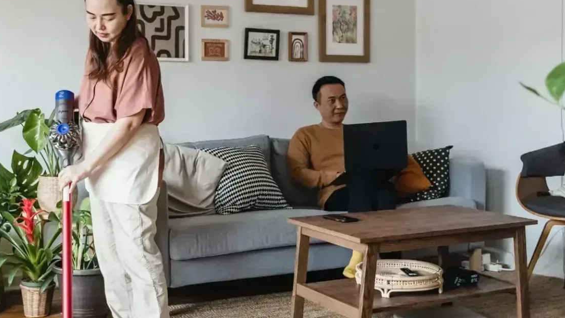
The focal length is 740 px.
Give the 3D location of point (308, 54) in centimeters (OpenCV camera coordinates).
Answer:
(15, -63, 446)

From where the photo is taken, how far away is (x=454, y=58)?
15.0 ft

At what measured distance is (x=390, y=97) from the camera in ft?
15.7

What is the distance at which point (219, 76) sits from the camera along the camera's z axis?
13.7 ft

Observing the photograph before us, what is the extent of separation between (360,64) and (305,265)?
6.40 feet

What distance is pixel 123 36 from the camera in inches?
98.6

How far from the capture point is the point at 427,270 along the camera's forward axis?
2.89m

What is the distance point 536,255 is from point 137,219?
6.36 ft

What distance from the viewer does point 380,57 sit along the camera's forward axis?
4.74 meters

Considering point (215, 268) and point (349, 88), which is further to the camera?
point (349, 88)

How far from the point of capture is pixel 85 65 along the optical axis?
260 cm

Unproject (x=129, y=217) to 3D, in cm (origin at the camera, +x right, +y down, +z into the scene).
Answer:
(-53, 20, 251)

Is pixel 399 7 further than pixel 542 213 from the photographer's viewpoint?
Yes

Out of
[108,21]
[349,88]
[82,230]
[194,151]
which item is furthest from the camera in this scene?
[349,88]

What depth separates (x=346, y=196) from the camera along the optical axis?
3.70 metres

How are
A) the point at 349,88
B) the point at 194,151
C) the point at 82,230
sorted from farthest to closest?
the point at 349,88 > the point at 194,151 > the point at 82,230

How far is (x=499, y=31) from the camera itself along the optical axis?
4.26 m

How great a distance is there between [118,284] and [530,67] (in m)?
2.52

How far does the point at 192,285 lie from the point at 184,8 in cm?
150

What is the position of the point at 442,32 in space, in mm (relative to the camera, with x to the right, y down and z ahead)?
(992, -786, 4666)

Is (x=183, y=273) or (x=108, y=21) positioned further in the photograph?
(x=183, y=273)

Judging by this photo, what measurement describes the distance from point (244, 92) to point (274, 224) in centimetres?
109

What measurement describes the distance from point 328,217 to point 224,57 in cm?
147
